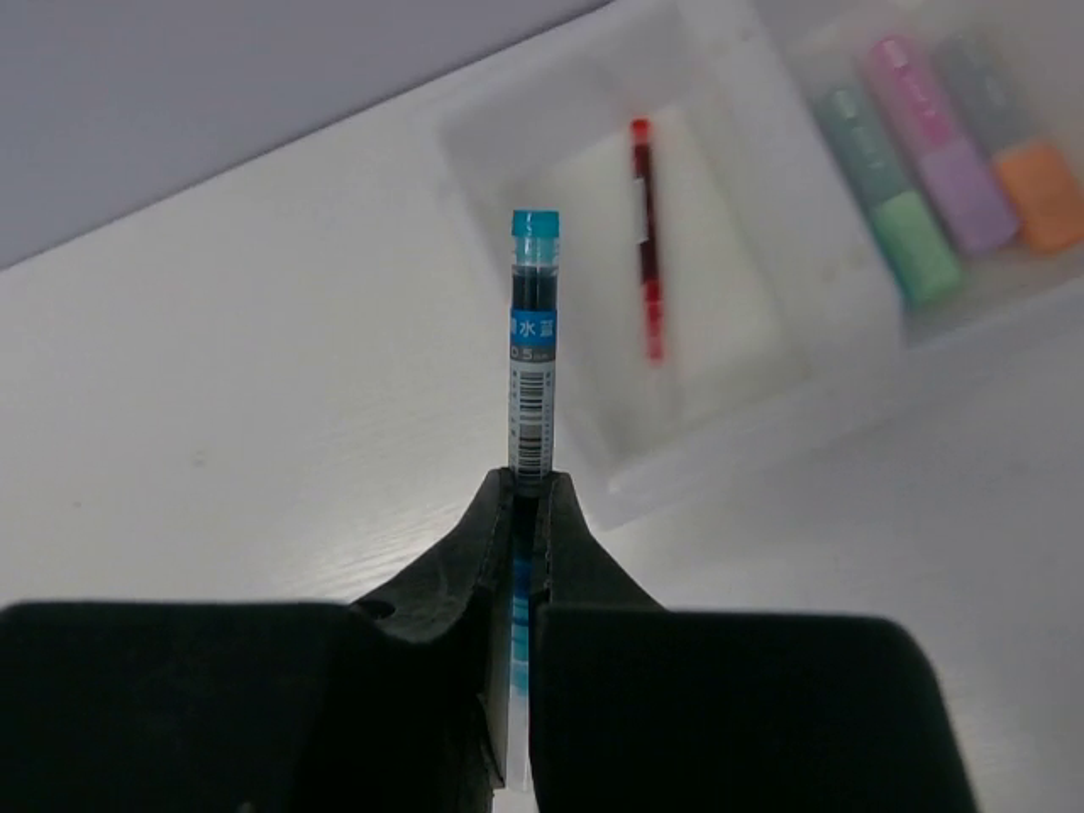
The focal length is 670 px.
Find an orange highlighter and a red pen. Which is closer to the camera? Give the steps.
Orange highlighter: at (1034, 170), depth: about 26.7 cm
Red pen: at (641, 127), depth: about 31.3 cm
Comparison: 26.7 < 31.3
Closer: orange highlighter
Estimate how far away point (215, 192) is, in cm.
36.2
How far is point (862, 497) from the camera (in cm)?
29.0
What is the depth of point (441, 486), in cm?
32.8
